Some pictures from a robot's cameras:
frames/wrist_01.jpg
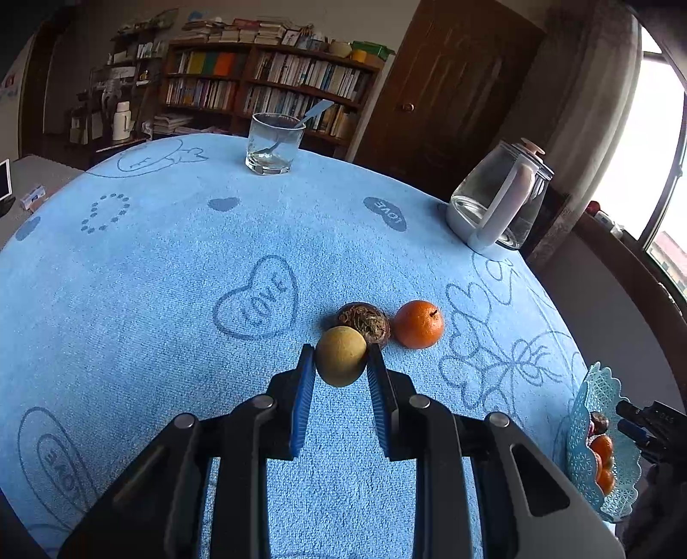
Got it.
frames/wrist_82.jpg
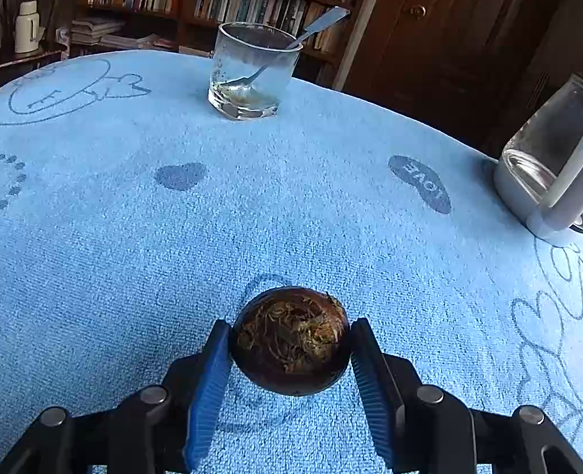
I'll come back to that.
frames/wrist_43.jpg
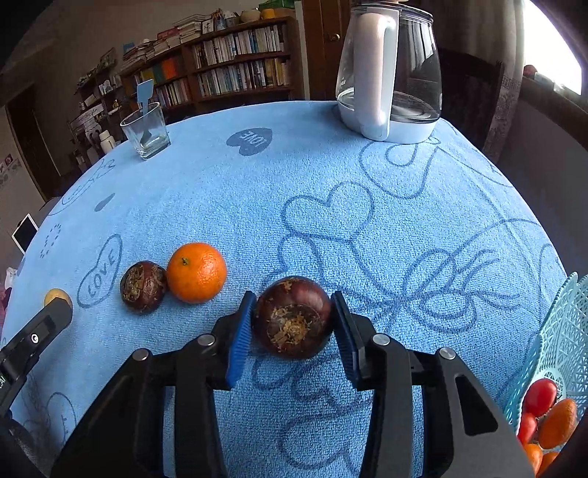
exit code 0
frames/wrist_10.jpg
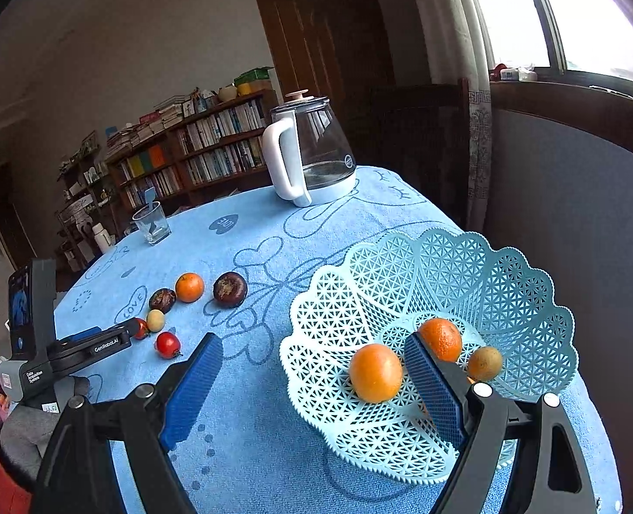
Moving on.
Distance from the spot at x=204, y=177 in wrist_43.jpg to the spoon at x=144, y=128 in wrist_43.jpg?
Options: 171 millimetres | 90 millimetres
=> 171 millimetres
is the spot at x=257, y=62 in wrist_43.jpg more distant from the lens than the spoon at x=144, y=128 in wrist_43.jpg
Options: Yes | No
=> Yes
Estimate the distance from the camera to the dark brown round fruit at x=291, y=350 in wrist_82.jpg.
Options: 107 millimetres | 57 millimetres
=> 107 millimetres
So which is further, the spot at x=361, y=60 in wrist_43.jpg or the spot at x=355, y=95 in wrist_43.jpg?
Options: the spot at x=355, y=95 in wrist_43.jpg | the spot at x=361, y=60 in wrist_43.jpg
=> the spot at x=355, y=95 in wrist_43.jpg
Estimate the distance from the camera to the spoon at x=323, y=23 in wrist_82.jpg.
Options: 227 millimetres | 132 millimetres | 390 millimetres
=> 227 millimetres
